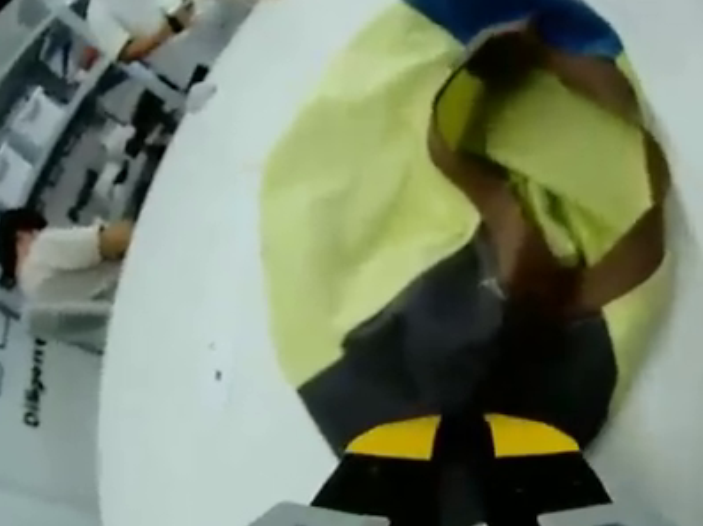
sensor-to-pixel x=346, y=100 distance - 20.2 cm
pixel x=139, y=293 camera range - 61.2 cm
more distant: pixel x=539, y=436 or pixel x=540, y=402 - pixel x=540, y=402
pixel x=390, y=333 z-depth - 14.3 cm
depth of pixel x=562, y=156 - 14.1 cm
